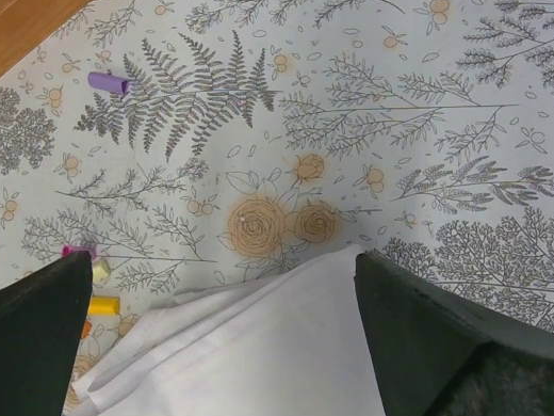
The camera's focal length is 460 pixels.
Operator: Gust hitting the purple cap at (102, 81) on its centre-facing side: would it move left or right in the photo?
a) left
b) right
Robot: a
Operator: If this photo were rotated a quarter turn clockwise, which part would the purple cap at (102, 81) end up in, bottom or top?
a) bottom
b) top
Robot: b
